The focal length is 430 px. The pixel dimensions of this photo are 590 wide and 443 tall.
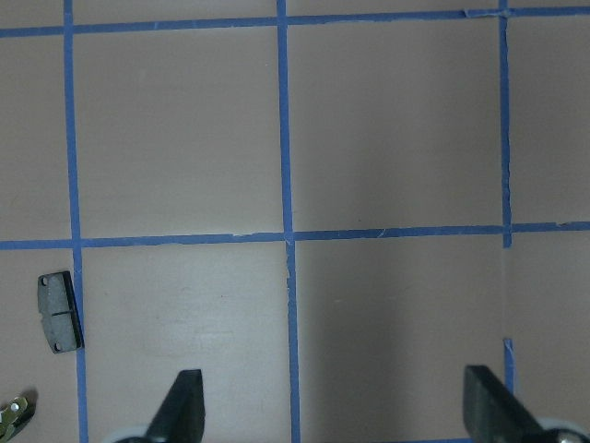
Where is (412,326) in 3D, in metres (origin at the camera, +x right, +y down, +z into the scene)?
(0.129, 0.115, 0.479)

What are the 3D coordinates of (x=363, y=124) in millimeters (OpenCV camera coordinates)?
(74, -110, 476)

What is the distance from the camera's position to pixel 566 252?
477mm

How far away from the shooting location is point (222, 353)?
482 mm

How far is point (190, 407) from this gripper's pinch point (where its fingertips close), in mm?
55

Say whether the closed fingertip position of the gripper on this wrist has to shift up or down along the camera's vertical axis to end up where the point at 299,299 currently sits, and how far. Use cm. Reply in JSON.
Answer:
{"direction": "down", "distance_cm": 2.8}

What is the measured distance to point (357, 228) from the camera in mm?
478

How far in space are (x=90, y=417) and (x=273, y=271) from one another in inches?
10.49

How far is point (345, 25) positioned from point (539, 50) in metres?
0.218

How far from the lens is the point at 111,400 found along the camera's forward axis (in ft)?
1.589

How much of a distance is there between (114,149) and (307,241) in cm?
23.9

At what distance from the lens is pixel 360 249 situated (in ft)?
1.570

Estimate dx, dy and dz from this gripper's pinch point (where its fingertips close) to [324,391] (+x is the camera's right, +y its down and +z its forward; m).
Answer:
(0.017, 0.132, 0.321)

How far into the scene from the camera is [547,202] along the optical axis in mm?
476

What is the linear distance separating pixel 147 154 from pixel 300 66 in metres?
0.196

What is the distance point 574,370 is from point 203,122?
1.645ft

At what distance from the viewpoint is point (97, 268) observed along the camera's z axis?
0.482 meters

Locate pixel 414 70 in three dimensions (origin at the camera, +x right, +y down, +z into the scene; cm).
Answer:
(13.0, -16.9, 47.5)

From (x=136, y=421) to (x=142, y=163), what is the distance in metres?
0.291

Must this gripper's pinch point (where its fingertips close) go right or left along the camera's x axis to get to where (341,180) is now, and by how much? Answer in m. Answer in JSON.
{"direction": "right", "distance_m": 0.037}

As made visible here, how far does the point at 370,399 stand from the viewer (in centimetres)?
48.1

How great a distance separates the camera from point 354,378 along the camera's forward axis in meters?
0.481
